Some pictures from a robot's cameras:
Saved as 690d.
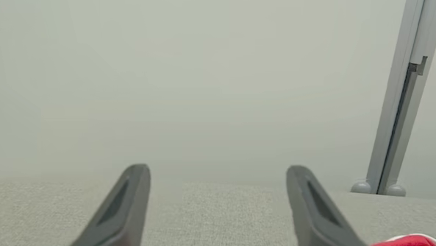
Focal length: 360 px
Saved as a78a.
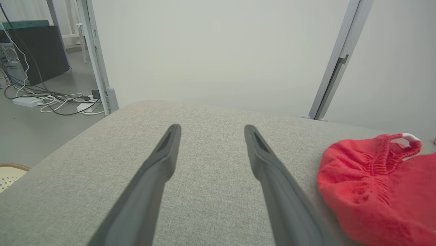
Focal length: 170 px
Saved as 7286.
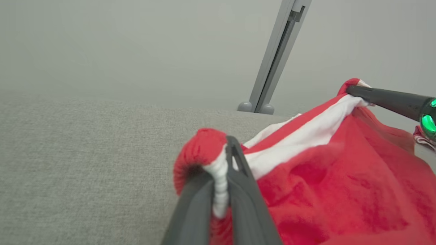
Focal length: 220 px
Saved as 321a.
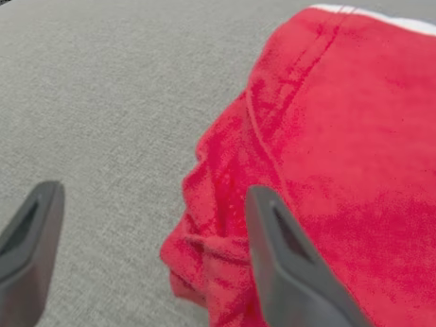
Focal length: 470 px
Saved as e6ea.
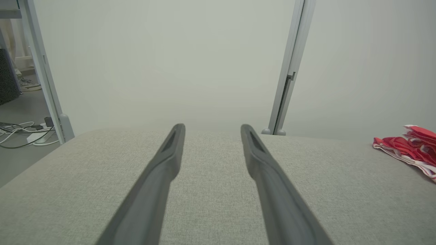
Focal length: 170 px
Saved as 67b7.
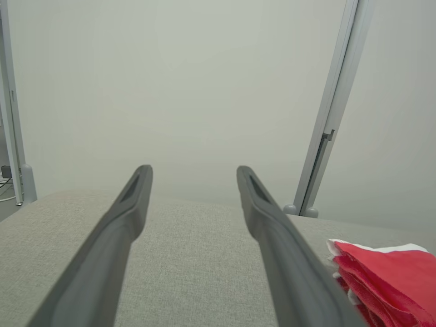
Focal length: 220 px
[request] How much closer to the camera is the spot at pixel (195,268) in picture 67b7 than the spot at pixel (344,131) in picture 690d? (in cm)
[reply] 42.0
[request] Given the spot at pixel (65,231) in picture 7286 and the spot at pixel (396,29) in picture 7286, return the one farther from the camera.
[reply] spot at pixel (396,29) in picture 7286
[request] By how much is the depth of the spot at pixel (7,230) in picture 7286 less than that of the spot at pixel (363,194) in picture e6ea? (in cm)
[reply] 15.4
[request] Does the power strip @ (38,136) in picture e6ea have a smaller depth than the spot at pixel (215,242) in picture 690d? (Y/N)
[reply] N
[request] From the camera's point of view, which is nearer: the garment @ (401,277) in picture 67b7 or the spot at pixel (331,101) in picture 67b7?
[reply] garment @ (401,277) in picture 67b7
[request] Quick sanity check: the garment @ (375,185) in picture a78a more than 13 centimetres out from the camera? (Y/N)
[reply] Y
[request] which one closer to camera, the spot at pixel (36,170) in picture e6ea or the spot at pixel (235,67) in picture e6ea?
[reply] spot at pixel (36,170) in picture e6ea
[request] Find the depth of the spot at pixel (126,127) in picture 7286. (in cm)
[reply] 23.0
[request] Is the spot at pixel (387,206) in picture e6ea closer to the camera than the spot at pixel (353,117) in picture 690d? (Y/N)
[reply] Y
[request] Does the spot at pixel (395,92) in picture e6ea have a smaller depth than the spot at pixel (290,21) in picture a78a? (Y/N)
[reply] N
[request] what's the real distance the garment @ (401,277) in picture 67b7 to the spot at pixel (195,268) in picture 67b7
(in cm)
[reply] 23.3
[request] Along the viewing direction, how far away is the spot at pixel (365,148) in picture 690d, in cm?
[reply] 71.8
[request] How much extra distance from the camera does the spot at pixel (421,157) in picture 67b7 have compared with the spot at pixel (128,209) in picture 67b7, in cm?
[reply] 61.4
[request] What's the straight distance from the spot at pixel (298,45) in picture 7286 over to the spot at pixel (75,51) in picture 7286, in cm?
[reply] 52.6
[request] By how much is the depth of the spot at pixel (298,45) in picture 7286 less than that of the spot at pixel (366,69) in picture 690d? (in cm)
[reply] 11.5
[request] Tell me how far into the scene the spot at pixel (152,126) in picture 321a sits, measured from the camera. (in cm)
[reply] 25.3
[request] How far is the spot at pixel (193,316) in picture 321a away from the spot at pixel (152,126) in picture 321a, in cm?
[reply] 12.0
